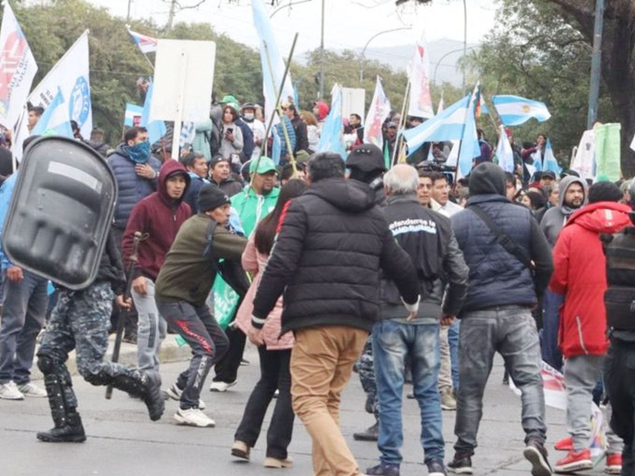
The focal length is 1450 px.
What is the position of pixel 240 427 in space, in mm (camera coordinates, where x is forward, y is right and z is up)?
(8645, -461, -1131)

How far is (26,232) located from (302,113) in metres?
13.0

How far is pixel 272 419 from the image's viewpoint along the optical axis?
27.8ft

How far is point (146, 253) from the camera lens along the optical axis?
1065 cm

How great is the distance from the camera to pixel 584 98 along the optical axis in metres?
41.5

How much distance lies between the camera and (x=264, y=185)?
1284cm

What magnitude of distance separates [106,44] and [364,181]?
64195mm

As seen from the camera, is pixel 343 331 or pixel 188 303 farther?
pixel 188 303

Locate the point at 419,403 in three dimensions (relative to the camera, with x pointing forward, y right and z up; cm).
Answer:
(841, 60, -97)

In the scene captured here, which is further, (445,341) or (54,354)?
(445,341)

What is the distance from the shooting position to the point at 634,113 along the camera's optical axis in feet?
85.9

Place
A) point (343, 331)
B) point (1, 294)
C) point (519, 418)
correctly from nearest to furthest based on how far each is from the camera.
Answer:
point (343, 331), point (519, 418), point (1, 294)

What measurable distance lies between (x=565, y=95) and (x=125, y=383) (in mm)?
34180

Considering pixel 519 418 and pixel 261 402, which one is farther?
pixel 519 418

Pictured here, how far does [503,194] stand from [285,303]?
192cm

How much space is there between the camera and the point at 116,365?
9267 mm

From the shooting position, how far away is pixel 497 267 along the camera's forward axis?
862 centimetres

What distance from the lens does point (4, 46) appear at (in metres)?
13.9

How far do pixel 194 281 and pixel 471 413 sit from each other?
2.37m

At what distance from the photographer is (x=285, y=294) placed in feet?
24.7

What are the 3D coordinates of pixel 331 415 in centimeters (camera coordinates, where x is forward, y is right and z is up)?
(761, 7, -94)

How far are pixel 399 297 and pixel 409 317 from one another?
0.45 feet

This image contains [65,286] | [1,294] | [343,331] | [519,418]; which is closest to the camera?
[343,331]
